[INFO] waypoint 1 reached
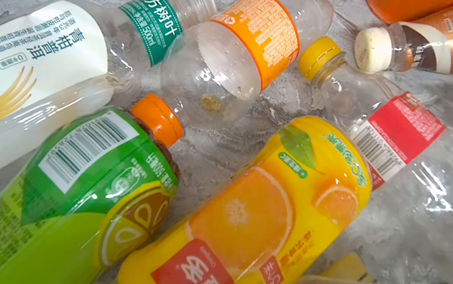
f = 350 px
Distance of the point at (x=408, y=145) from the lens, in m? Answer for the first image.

roughly 0.19 m

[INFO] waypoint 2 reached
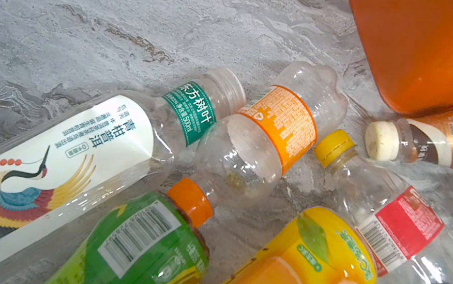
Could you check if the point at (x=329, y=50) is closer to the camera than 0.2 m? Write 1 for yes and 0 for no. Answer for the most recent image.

0

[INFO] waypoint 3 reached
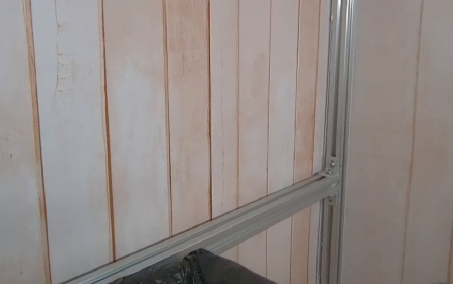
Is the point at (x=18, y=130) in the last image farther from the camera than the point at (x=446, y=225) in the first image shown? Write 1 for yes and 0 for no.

1

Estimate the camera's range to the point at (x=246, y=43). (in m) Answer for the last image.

roughly 0.50 m

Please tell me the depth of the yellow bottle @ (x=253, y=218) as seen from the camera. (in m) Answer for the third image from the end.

roughly 0.16 m

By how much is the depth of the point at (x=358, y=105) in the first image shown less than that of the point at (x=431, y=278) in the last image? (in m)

0.39 m

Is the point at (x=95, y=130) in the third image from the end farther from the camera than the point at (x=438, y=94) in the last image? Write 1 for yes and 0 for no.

0

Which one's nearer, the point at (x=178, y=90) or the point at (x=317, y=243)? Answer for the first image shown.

the point at (x=317, y=243)

